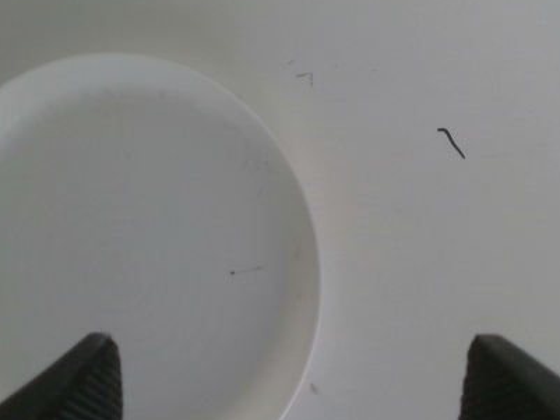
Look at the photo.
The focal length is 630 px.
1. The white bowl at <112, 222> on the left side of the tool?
yes
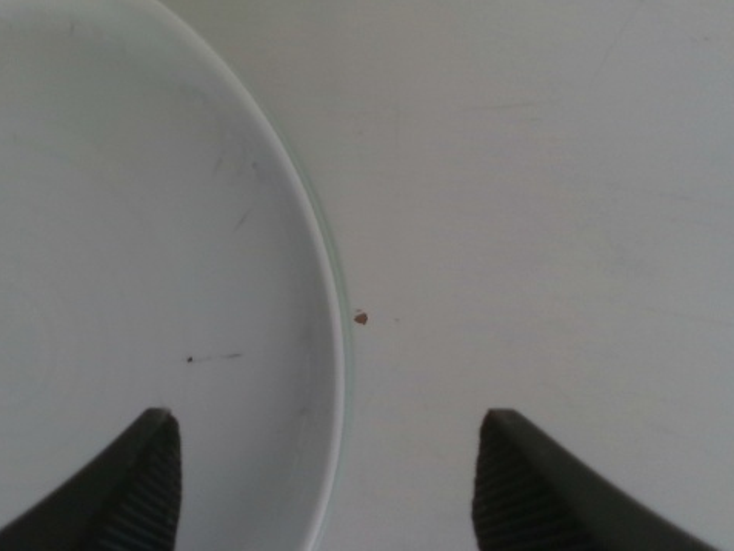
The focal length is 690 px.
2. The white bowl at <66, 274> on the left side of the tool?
yes
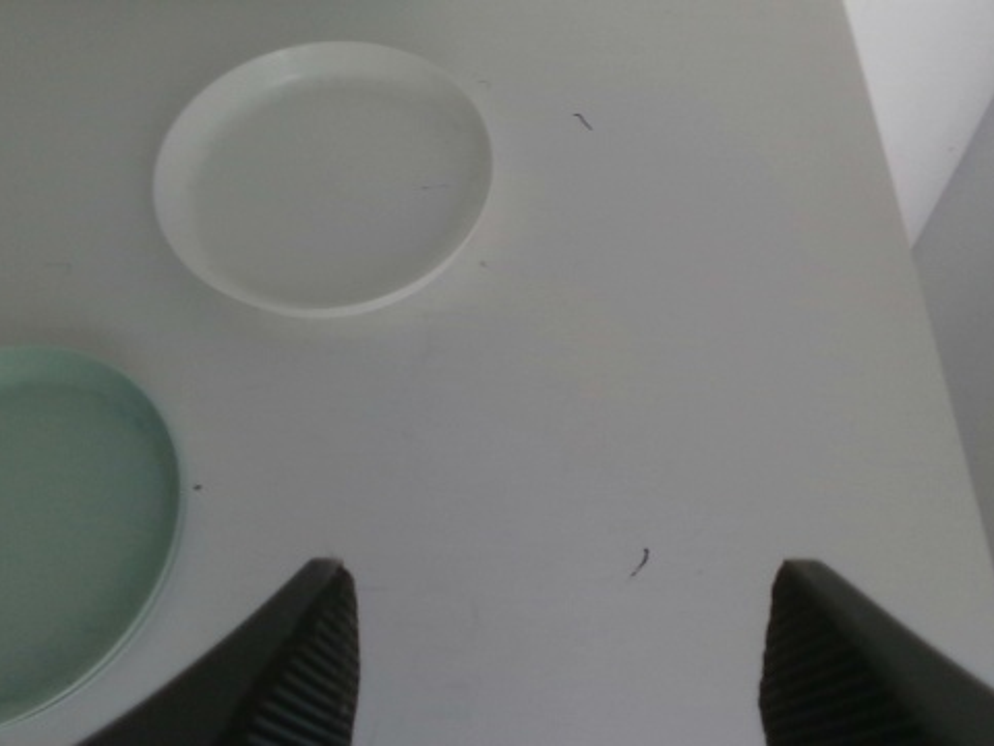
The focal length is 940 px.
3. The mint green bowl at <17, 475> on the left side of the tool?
yes
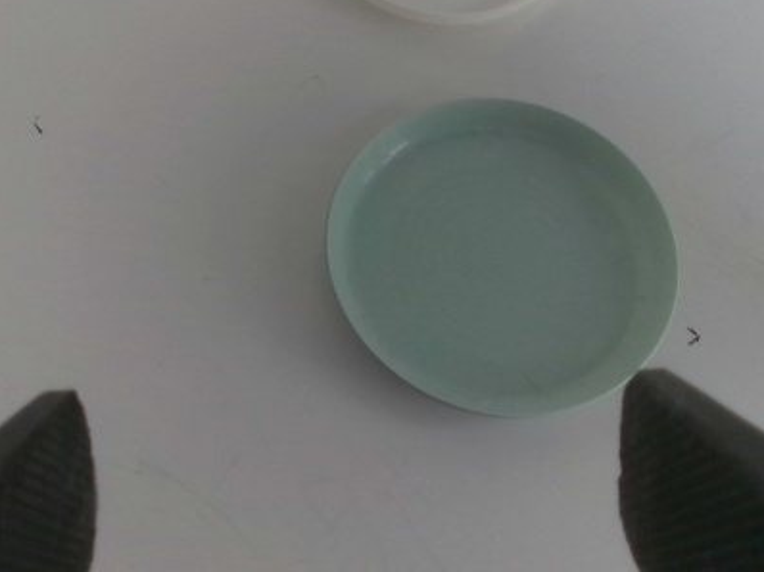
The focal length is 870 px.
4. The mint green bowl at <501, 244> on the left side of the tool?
no
